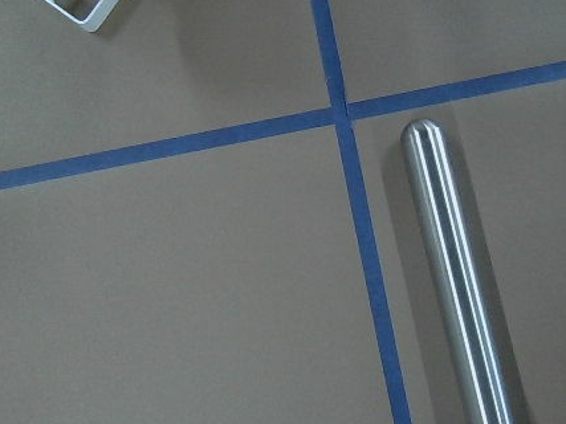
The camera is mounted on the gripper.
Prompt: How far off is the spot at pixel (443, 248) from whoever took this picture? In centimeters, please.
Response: About 32.6 cm from the camera.

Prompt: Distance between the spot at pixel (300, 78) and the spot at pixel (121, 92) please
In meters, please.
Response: I'd say 0.101 m.

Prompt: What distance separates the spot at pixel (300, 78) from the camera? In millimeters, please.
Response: I'd say 352 mm.

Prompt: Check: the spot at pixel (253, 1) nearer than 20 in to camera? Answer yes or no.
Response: Yes.

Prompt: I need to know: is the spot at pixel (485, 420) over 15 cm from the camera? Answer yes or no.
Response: Yes.

